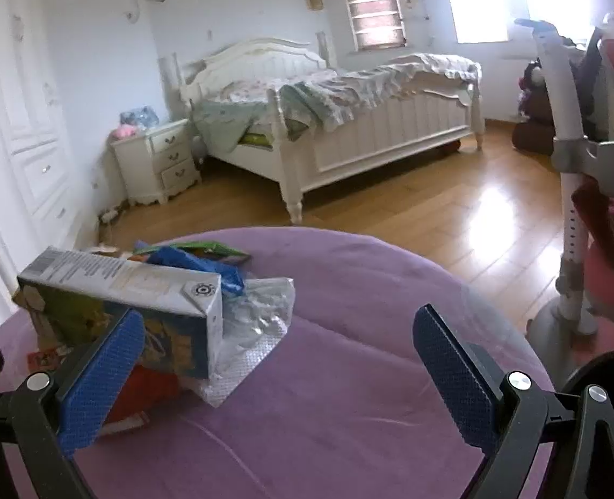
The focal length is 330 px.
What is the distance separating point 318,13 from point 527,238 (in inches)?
147.57

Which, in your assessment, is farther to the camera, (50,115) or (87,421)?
(50,115)

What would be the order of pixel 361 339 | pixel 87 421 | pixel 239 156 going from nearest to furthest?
1. pixel 87 421
2. pixel 361 339
3. pixel 239 156

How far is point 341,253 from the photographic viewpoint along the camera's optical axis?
1.099ft

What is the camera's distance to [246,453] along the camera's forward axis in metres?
0.166

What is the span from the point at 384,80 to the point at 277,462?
198.3 cm

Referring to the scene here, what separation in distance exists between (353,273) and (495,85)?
3656 millimetres

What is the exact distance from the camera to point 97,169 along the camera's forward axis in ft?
7.530

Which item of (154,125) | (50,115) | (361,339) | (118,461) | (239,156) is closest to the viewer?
(118,461)

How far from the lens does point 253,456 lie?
16.3cm

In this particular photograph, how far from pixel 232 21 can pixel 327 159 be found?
2578mm

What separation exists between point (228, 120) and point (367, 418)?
8.106ft

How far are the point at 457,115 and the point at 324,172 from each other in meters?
1.302

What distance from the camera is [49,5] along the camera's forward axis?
4.853 ft

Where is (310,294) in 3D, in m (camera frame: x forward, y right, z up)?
(0.289, 0.003, -0.039)

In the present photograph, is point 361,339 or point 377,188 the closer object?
point 361,339

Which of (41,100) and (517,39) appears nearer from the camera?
(41,100)

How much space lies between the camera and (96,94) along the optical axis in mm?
2176

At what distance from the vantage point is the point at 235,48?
10.149 feet

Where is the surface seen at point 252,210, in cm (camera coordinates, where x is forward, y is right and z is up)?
(205.6, -33.9, 24.5)

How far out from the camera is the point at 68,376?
0.065 meters

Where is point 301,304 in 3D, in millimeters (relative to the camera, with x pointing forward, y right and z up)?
(281, -5, -47)

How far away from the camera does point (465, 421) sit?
0.074 metres
